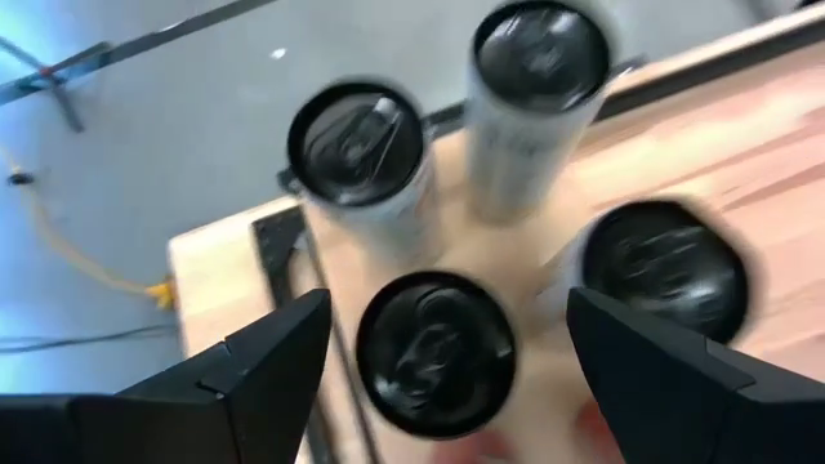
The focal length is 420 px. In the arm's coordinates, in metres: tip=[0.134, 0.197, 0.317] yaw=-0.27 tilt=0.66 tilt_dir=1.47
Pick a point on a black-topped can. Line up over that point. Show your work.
Black-topped can: at (436, 340)
Going straight down, the gripper lands at: (457, 319)
Offset right in the image ≈ -0.006 m
Offset up in the image ≈ -0.007 m
Image right, in the arm's axes = (cos(yaw), sin(yaw)) = (cos(-0.27), sin(-0.27)) = (0.964, -0.267)
Image up, in the arm's axes = (-sin(yaw), cos(yaw)) = (0.267, 0.964)
Move = offset right · image right + offset up · image up = -0.006 · (0.964, -0.267) + (-0.007) · (0.267, 0.964) = (-0.008, -0.005) m
Goal = tip + move = (0.134, 0.197) + (-0.008, -0.005) = (0.126, 0.192) m
Length of the move = √((-0.008)² + (-0.005)²) = 0.009 m
Lined up before the move (within 0.02 m)? 0.009 < 0.02, so yes
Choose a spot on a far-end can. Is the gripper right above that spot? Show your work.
Far-end can: at (362, 168)
Going straight down, the gripper lands at: (457, 319)
Offset right in the image ≈ -0.033 m
Offset up in the image ≈ 0.055 m
Image right, in the arm's axes = (cos(yaw), sin(yaw)) = (cos(-0.27), sin(-0.27)) = (0.964, -0.267)
Image up, in the arm's axes = (-sin(yaw), cos(yaw)) = (0.267, 0.964)
Move = offset right · image right + offset up · image up = -0.033 · (0.964, -0.267) + 0.055 · (0.267, 0.964) = (-0.017, 0.062) m
Goal = tip + move = (0.134, 0.197) + (-0.017, 0.062) = (0.117, 0.259) m
Length of the move = √((-0.017)² + 0.062²) = 0.064 m
Lined up (within 0.02 m)? 0.064 ≥ 0.02, so no
